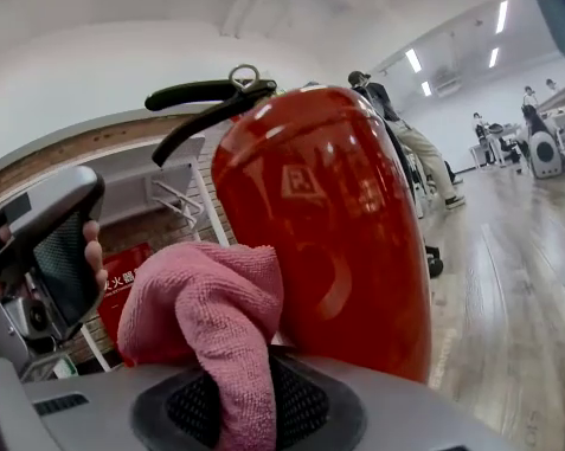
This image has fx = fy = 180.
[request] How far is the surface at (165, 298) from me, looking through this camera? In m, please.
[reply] Around 0.063 m.
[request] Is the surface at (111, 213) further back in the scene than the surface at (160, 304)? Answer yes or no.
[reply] Yes.
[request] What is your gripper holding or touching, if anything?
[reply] A pink cloth is resting against the dark textured pad of my gripper.
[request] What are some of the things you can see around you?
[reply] Fire extinguisher, towel, people, ceiling lights, wooden floor
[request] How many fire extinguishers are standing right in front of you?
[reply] There is one fire extinguisher right in front of me.
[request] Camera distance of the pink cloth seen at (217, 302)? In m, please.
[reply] Around 0.065 m.
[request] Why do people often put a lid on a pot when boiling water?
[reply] The lid keeps heat in, so the water boils sooner.
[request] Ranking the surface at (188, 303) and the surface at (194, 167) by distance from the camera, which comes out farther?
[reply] The surface at (194, 167).
